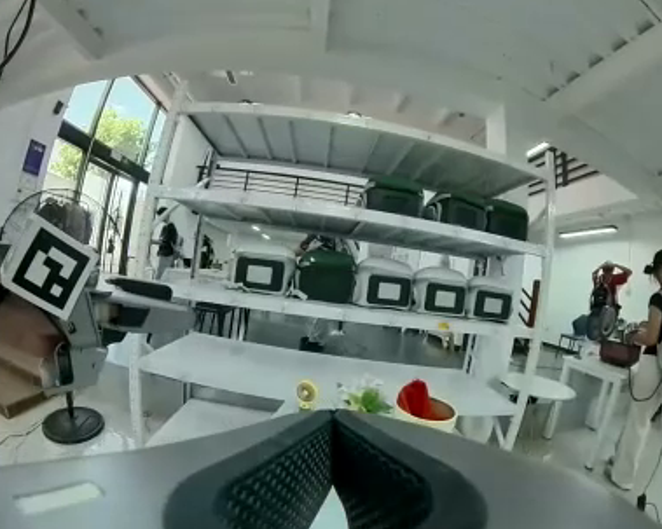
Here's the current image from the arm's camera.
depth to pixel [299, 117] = 108.4 cm
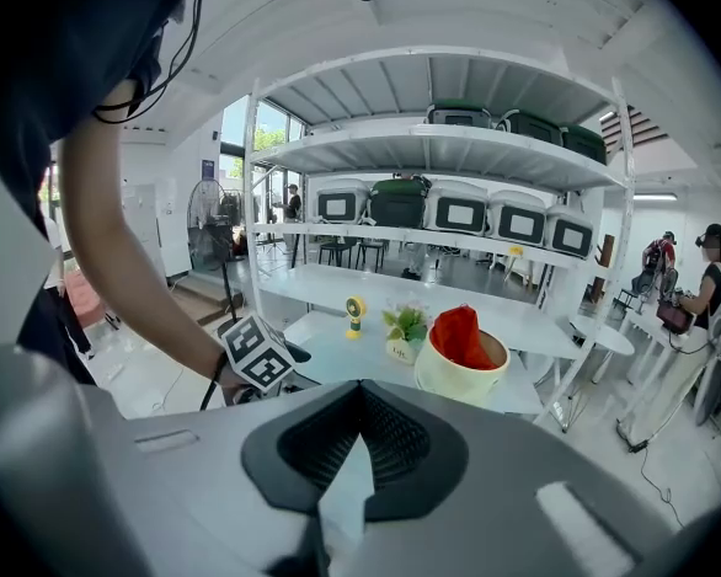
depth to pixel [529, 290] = 240.5 cm
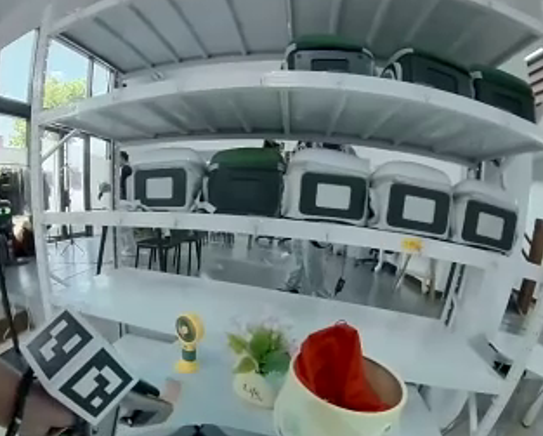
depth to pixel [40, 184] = 85.2 cm
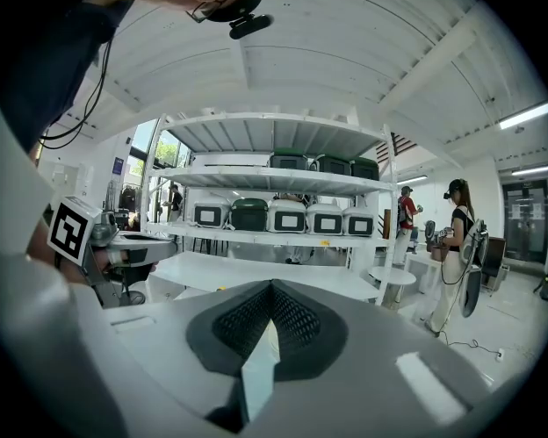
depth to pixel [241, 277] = 101.5 cm
